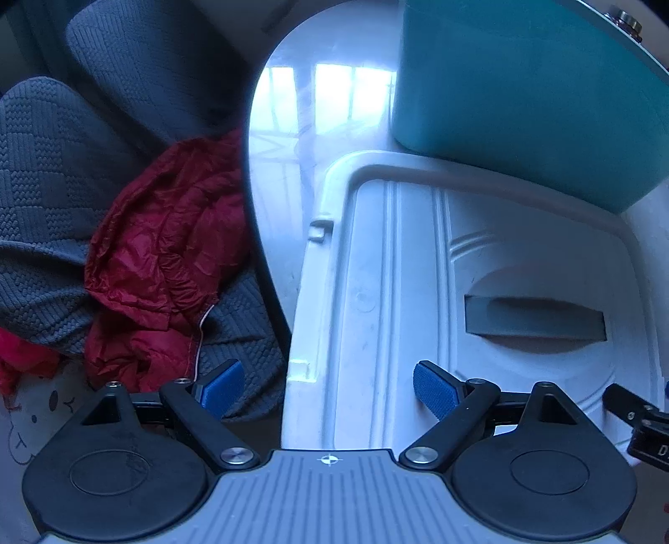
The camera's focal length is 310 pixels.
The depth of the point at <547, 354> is 164 millimetres.
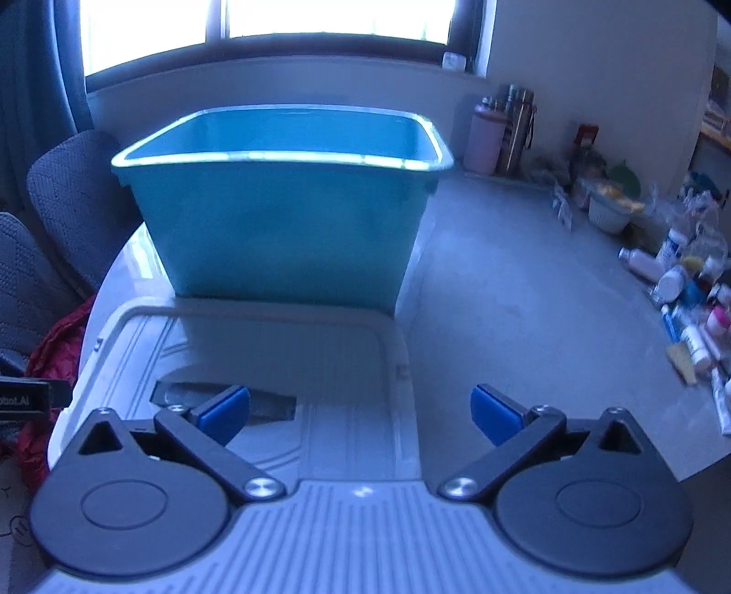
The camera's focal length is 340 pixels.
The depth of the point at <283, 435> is 243 millimetres.
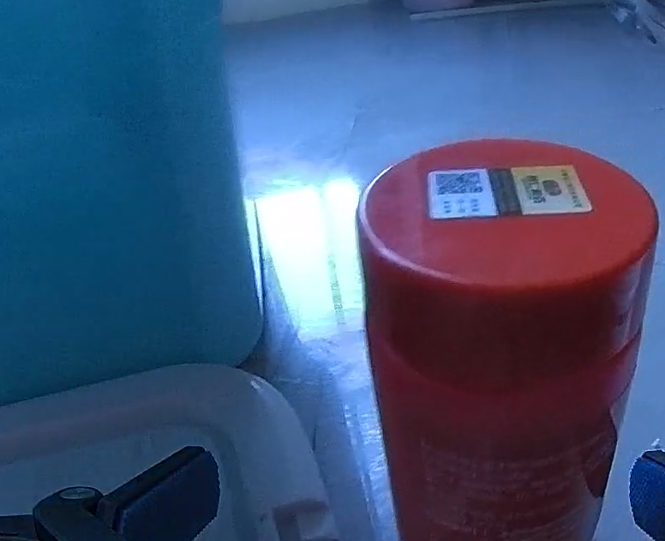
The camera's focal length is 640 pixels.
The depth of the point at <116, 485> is 178 millimetres.
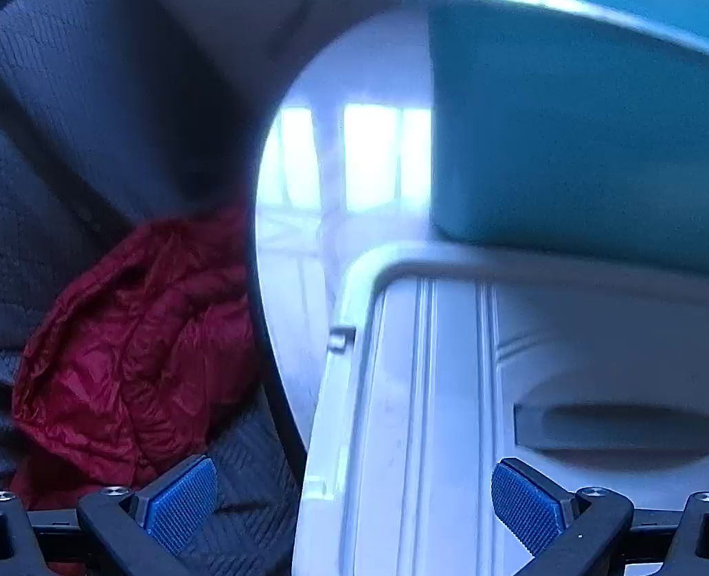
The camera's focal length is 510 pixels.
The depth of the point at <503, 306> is 285 millimetres.
